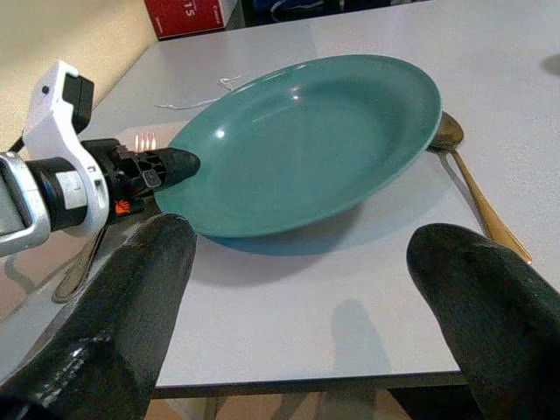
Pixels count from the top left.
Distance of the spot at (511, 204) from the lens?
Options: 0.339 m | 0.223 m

0.223 m

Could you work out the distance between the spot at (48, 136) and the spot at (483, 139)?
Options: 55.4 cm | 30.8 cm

30.8 cm

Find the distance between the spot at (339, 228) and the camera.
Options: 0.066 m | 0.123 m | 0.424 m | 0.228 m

0.228 m

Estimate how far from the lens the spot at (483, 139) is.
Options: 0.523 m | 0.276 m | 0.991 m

0.276 m

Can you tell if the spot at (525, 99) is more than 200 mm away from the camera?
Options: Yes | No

Yes

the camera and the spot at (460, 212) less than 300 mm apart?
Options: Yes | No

Yes

